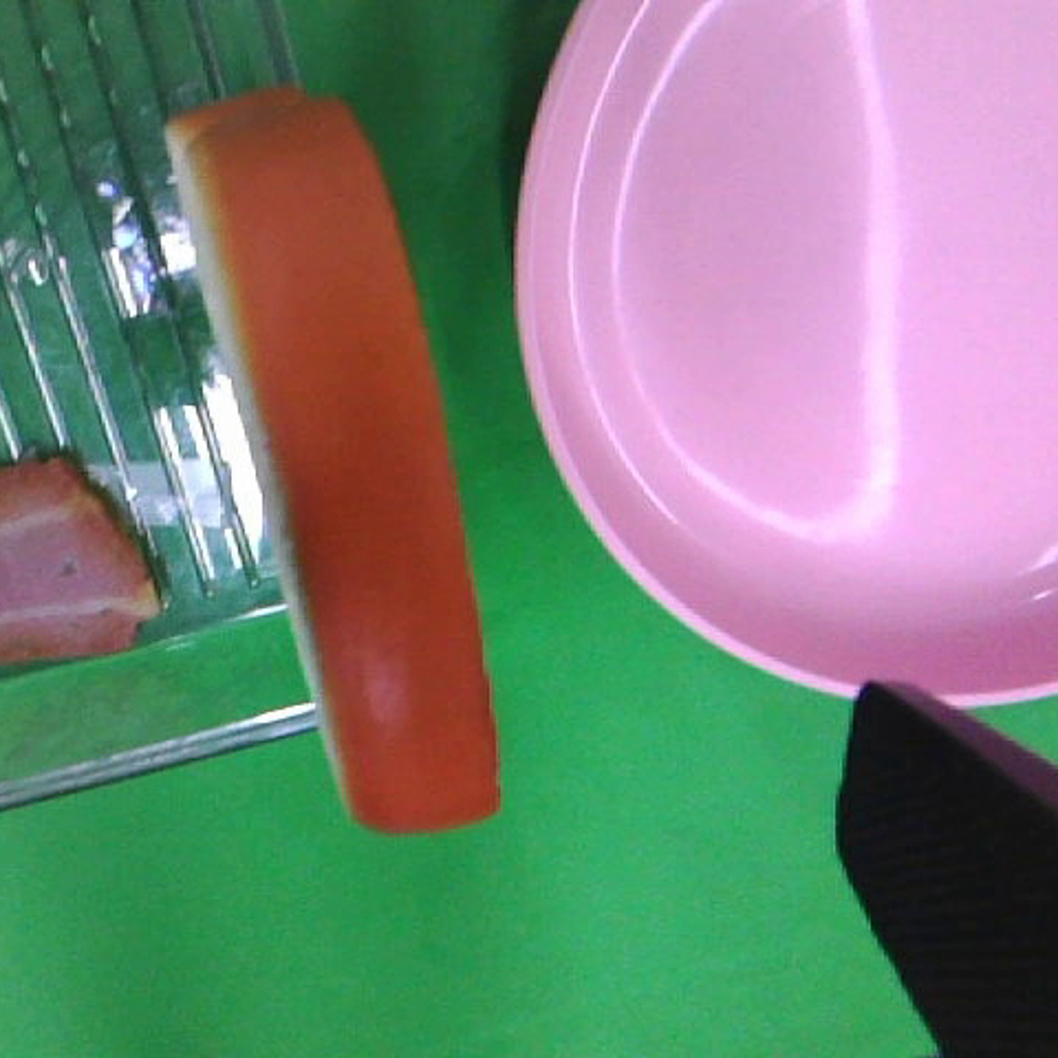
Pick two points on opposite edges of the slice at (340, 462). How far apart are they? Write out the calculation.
Physical size ≈ 2.1 cm
Edges: (264, 483), (447, 435)
Size in the image = sqrt((447 - 264)^2 + (483 - 435)^2) = 189 px
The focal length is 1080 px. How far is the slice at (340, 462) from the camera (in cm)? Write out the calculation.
Depth = focal length * physical size / size in the image = 1080 * 2.1 / 189 = 12.0 cm
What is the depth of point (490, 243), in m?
0.245
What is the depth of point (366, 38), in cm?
23.0
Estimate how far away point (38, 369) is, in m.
0.246
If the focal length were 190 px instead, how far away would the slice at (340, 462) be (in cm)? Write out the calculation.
Depth = focal length * physical size / size in the image = 190 * 2.1 / 189 = 2.1 cm
